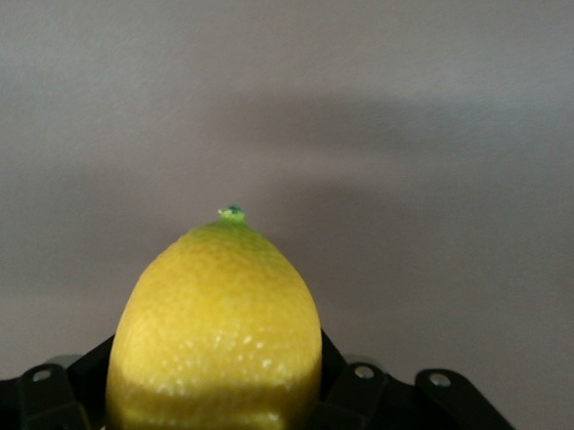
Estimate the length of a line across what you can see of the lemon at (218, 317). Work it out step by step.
Real size ≈ 5.8 cm
Endpoints: (121, 317), (318, 317)
Apparent size = 318 − 121 = 197 px
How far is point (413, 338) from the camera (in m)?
0.28
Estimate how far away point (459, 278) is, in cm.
26.9
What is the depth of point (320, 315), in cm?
27.2
